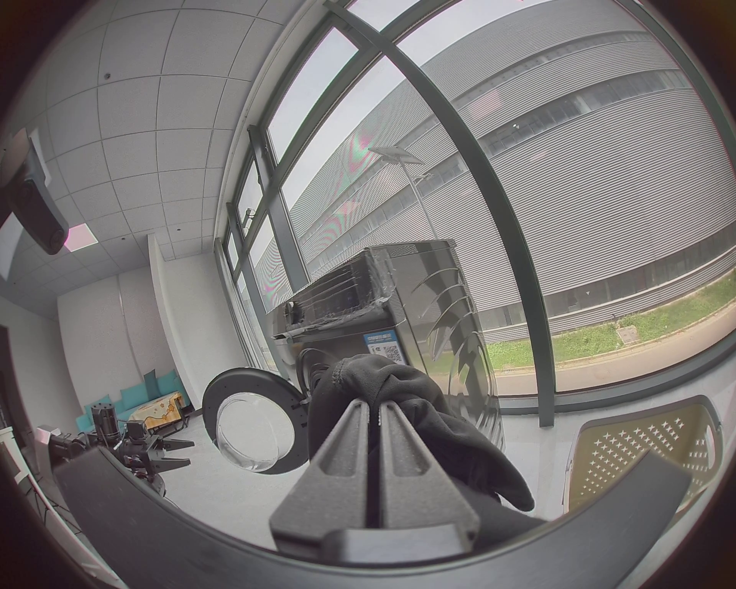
Question: In this picture, how far from the camera is the spot at <535, 355>? Measure in m.
Answer: The range from the camera to the spot at <535, 355> is 0.572 metres.

Question: The spot at <308, 345> is how far from the camera? Measure in m.
Answer: The distance between the camera and the spot at <308, 345> comes out to 0.504 metres.

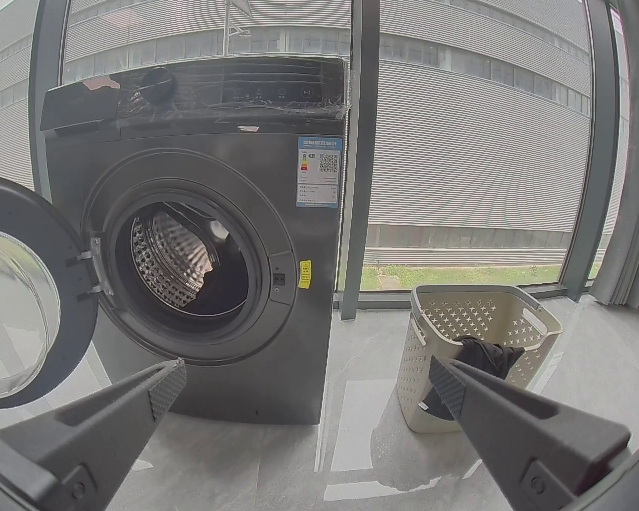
Question: In this picture, how far from the camera is the spot at <451, 158>? Measure in m.
Answer: The range from the camera to the spot at <451, 158> is 1.031 metres.

Question: The spot at <271, 80> is how far from the camera? Measure in m.
Answer: The distance between the camera and the spot at <271, 80> comes out to 0.333 metres.

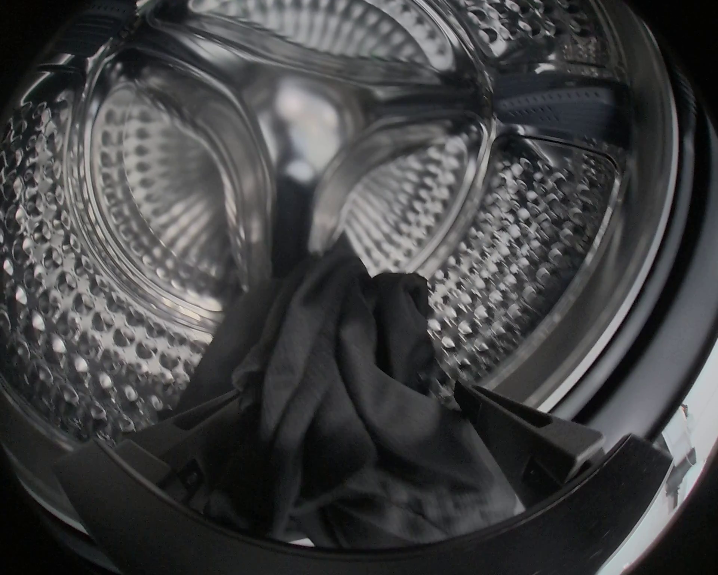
Question: In this picture, how far from the camera is the spot at <260, 244>? Measure in m.
Answer: The range from the camera to the spot at <260, 244> is 0.170 metres.

Question: The spot at <331, 176> is how far from the camera? Measure in m.
Answer: The distance between the camera and the spot at <331, 176> comes out to 0.159 metres.

